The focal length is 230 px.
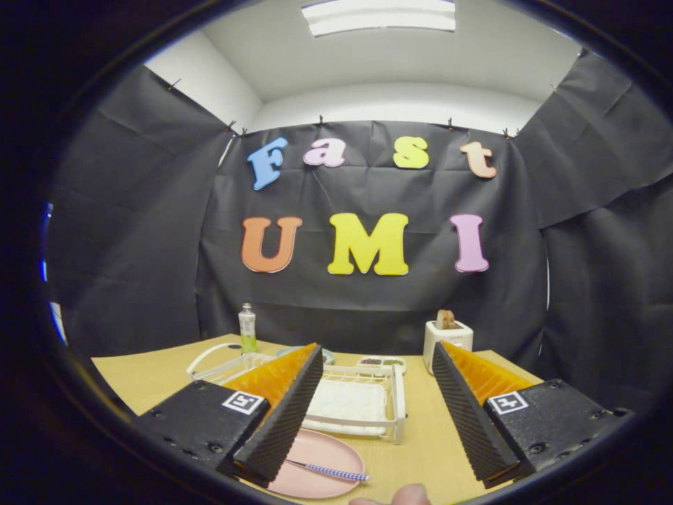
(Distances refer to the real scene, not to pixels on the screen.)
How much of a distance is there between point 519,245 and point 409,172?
2.240 ft

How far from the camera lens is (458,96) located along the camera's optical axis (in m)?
1.117

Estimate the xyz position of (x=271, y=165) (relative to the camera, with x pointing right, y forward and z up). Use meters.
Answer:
(-0.381, 1.138, 0.544)

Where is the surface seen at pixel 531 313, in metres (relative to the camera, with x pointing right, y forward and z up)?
(0.878, 0.715, -0.326)

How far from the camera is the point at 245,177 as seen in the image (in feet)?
3.792

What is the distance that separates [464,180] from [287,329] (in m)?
1.170

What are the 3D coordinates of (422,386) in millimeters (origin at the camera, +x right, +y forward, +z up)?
(202, 453, -401)

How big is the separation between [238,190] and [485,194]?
129.4 cm

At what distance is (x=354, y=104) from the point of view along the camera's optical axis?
1.251 meters

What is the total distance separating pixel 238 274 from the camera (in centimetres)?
102.1

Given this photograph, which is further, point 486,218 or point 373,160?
point 373,160

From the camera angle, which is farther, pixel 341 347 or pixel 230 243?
pixel 230 243

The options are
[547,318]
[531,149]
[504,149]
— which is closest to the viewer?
[547,318]

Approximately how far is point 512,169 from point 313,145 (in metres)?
1.130

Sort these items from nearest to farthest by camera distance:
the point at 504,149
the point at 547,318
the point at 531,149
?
the point at 547,318 < the point at 531,149 < the point at 504,149

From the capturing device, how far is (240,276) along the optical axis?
3.334ft

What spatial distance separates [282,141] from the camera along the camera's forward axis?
1168 millimetres

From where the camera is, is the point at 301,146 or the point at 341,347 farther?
the point at 301,146

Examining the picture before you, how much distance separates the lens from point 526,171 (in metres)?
0.845

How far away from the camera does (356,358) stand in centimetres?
72.9

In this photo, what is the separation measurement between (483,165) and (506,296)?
804mm

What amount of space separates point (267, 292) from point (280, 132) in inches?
42.43

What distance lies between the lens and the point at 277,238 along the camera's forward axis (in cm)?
103.0
